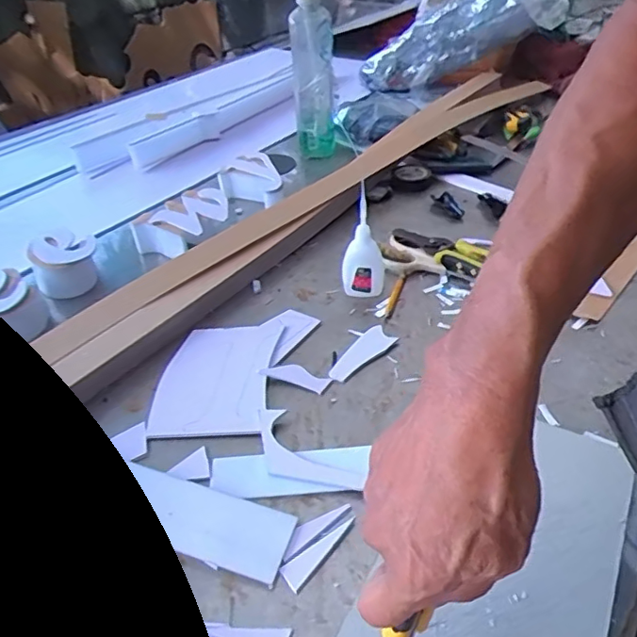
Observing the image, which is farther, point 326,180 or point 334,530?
point 326,180

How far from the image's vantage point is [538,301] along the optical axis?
239 millimetres

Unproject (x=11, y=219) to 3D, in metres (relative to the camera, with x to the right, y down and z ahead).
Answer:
(-0.457, -0.148, 0.831)

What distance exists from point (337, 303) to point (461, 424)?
1.249ft

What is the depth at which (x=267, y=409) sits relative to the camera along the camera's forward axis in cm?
47.2

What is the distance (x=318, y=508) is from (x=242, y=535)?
0.186 ft

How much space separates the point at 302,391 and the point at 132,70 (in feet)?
5.689

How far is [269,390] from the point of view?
0.504 metres

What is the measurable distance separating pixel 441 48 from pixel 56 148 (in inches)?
29.46

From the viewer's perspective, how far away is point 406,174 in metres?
0.827

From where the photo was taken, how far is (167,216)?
0.678 meters

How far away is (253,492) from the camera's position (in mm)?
415

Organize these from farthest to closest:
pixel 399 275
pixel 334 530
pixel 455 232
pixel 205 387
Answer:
pixel 455 232
pixel 399 275
pixel 205 387
pixel 334 530

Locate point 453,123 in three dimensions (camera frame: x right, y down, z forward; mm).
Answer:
(220, -316, 906)

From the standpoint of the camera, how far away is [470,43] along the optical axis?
3.563 feet

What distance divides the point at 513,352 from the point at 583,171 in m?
0.097

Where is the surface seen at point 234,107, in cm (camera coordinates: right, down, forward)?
(-15.8, -39.4, 104.1)

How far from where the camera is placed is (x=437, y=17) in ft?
3.583

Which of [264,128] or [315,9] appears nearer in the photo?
[315,9]

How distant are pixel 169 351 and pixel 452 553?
0.394 m

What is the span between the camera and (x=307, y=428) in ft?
1.531

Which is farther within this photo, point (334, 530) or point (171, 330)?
point (171, 330)

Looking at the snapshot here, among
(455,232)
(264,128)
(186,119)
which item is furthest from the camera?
(264,128)
